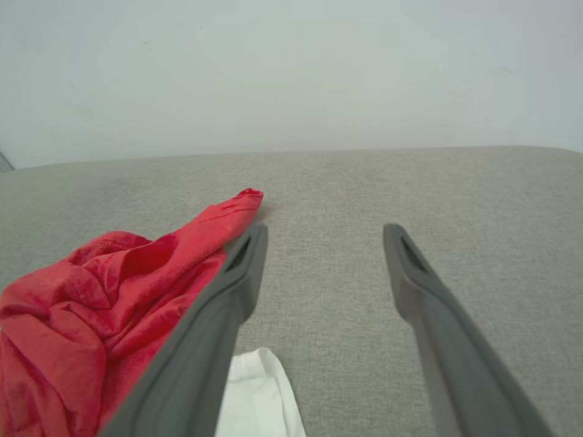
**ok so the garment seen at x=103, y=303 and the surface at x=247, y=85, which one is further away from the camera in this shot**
The surface at x=247, y=85.

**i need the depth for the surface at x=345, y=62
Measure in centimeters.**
51.9 cm.

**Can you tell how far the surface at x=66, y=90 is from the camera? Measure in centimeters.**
66.1 cm.

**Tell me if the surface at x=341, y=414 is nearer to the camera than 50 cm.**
Yep.

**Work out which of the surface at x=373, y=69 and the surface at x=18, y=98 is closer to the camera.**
The surface at x=373, y=69.

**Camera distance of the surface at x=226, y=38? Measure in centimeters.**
53.4 cm.

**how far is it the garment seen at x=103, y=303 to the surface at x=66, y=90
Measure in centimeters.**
62.5 cm.

